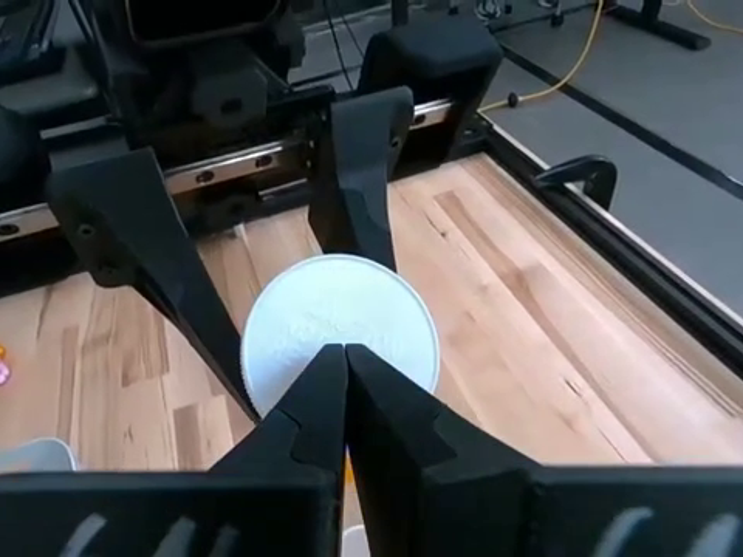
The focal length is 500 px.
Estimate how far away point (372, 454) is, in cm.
7.8
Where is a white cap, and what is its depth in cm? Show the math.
Position in the image: (338, 328)
Edge pixels: (242, 342), (431, 316)
Apparent size = sqrt((431 - 242)**2 + (342 - 316)**2) = 191 px
Actual size ~ 4.5 cm
Depth = focal length * actual size / apparent size = 500 * 4.5 / 191 = 11.8 cm
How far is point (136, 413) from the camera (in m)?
0.416
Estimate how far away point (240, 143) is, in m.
0.160
